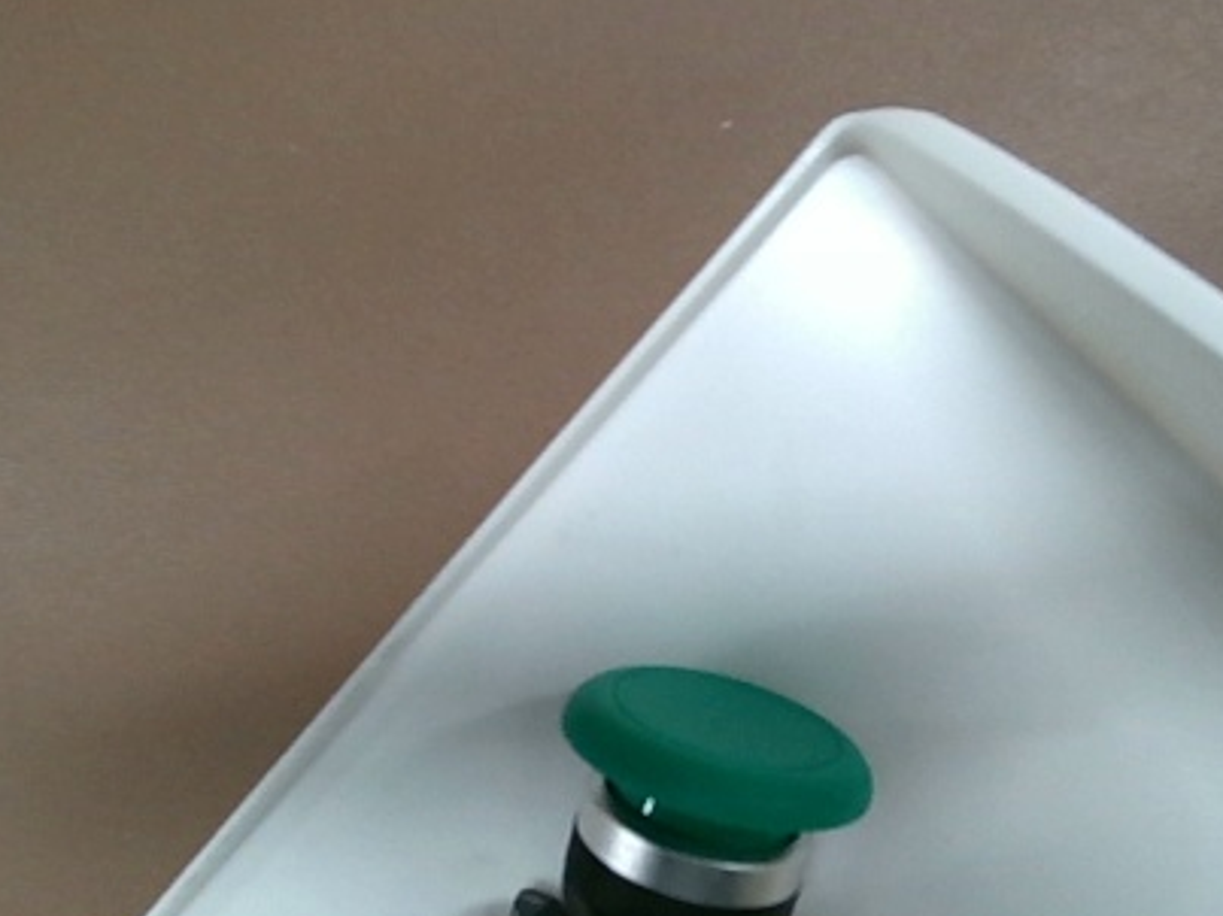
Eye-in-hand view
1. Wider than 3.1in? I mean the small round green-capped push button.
no
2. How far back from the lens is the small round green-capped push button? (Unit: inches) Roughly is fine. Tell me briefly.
Somewhere near 6in.
